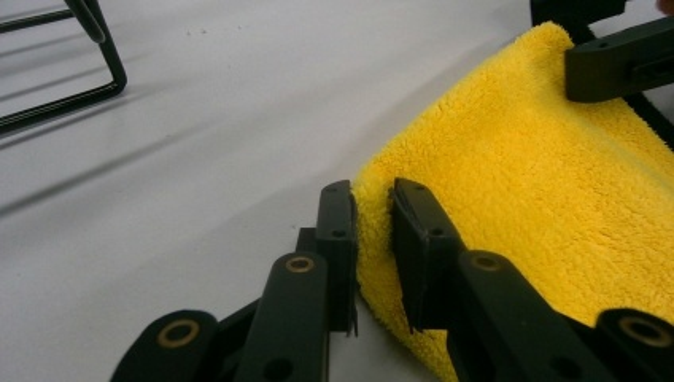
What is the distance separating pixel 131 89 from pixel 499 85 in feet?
0.452

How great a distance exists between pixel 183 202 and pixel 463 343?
0.088 m

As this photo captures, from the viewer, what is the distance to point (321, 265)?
68mm

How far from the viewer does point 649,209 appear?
0.109 meters

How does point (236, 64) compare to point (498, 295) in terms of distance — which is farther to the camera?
point (236, 64)

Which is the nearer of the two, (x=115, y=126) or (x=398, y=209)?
(x=398, y=209)

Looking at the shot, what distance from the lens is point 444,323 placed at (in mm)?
74

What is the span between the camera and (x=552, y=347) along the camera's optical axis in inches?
1.86

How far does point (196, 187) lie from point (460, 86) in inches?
3.88

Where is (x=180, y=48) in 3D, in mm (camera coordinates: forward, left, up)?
(138, 63, 57)

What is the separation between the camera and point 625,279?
9.7cm

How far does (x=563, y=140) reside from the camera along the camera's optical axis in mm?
131

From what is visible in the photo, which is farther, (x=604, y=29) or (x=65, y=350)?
(x=604, y=29)

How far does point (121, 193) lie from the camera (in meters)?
0.106

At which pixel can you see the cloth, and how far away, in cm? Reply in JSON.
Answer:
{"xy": [549, 207], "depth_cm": 10.8}

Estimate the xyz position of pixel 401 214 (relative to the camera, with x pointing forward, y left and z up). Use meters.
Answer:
(0.086, -0.016, -0.006)

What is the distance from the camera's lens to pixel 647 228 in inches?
4.13

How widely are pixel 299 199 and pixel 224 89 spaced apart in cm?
5.4
